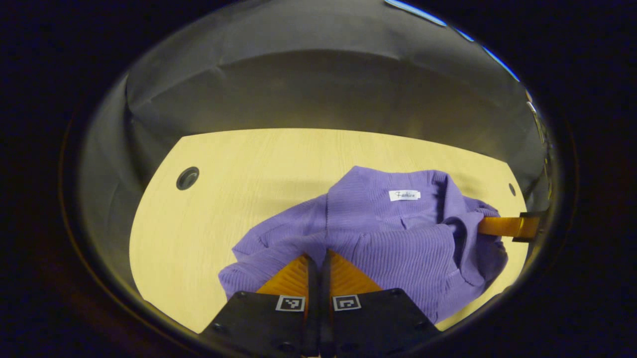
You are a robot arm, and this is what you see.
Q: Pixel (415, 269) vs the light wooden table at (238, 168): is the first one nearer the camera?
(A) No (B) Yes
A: (B)
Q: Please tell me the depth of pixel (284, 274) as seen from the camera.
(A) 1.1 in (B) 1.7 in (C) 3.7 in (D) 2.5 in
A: (C)
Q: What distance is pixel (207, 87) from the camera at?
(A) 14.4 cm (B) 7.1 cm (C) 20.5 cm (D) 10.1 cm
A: (C)
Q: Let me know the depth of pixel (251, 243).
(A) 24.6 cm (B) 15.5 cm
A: (B)
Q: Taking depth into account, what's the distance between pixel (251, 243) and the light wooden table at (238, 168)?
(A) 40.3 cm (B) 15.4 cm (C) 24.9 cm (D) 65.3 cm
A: (B)
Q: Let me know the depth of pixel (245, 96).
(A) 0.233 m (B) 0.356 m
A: (A)
